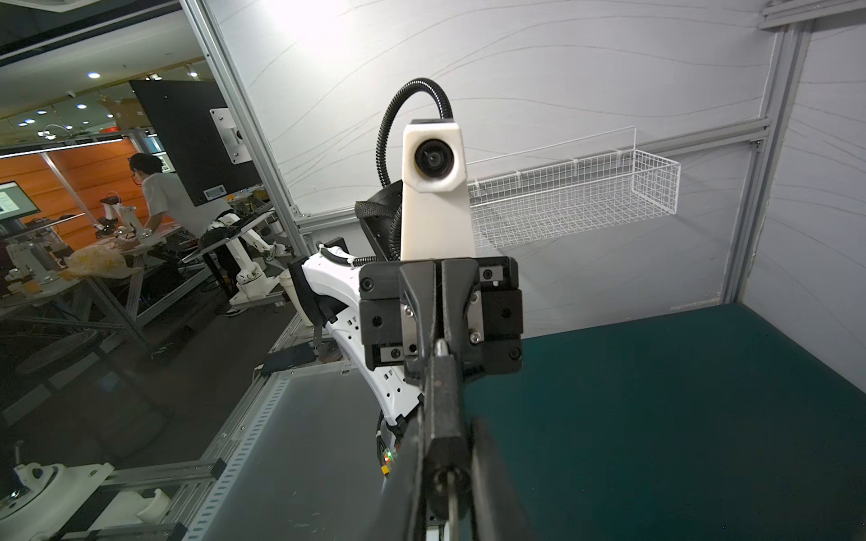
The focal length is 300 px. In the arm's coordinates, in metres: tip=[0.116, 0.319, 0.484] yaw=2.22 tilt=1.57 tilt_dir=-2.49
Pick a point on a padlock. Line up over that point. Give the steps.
Padlock: at (444, 461)
Spot straight below the gripper: below the picture
Error right in the picture: about 0.002 m
Error up in the picture: about -0.018 m, after correcting for the viewing angle (in raw pixels, the point is above the landing spot)
Picture right, in the arm's axes = (cos(yaw), sin(yaw)) = (cos(2.22), sin(2.22)) = (-0.605, 0.797)
Picture up, in the arm's axes = (-sin(yaw), cos(yaw)) = (-0.797, -0.605)
Move = error right * picture right + error up * picture up = 0.002 * (-0.605, 0.797) + (-0.018) * (-0.797, -0.605) = (0.013, 0.012) m
New position = tip + move = (0.116, 0.319) + (0.013, 0.012) = (0.129, 0.331) m
Length of the move = sqrt(0.013^2 + 0.012^2) = 0.018 m
Lined up before the move (within 0.02 m)? 0.018 < 0.02, so yes
